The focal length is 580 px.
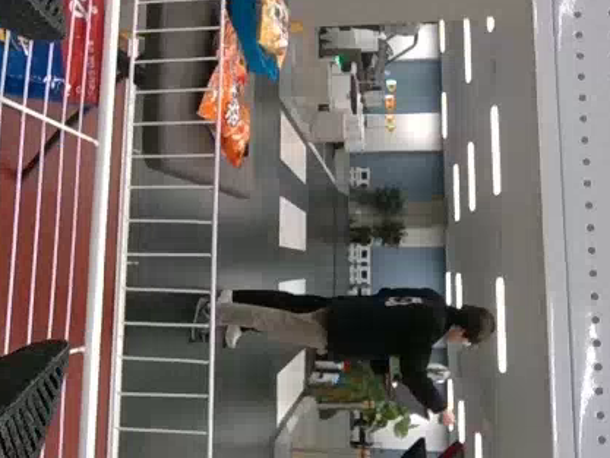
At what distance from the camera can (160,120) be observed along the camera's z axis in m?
1.045

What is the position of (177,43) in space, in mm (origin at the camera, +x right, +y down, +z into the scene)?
(-248, -364, 1098)

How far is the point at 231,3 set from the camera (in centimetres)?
143.2

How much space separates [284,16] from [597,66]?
1255 millimetres

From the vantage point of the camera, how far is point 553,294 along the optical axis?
39.6 centimetres

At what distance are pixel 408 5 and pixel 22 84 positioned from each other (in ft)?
6.022

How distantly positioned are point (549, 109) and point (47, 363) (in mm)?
379

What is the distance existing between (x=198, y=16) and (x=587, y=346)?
1053mm

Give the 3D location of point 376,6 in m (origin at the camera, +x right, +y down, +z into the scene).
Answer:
(0.259, -0.807, 2.036)

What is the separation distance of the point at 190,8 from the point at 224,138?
286mm

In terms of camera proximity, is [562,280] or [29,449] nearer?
[29,449]

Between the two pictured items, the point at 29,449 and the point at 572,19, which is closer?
the point at 29,449

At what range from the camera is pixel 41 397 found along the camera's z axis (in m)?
0.131

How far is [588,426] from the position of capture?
388 mm

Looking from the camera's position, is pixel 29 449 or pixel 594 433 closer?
pixel 29 449

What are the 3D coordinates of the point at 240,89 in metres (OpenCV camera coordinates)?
(-0.154, -0.333, 1.355)

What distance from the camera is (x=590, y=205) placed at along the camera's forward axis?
39.8cm

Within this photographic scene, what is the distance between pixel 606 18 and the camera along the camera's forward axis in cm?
41.2

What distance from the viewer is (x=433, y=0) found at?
6.518 ft

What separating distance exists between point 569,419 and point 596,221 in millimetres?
133

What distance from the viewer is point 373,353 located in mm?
3190
